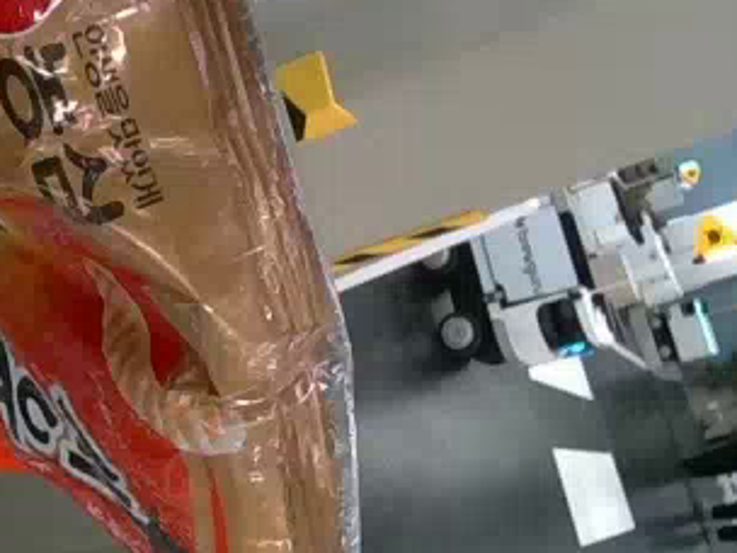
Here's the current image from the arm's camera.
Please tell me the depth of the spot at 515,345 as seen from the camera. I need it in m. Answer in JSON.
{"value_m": 4.2}

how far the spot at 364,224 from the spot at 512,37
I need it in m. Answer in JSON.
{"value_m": 0.7}

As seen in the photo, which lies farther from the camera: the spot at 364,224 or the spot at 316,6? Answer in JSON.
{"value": "spot at 364,224"}

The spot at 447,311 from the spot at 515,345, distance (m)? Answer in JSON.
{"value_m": 0.3}

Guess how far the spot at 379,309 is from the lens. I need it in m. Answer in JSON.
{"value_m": 3.8}

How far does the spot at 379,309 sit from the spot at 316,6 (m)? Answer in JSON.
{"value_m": 2.4}

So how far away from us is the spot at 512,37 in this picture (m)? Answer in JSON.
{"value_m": 1.3}

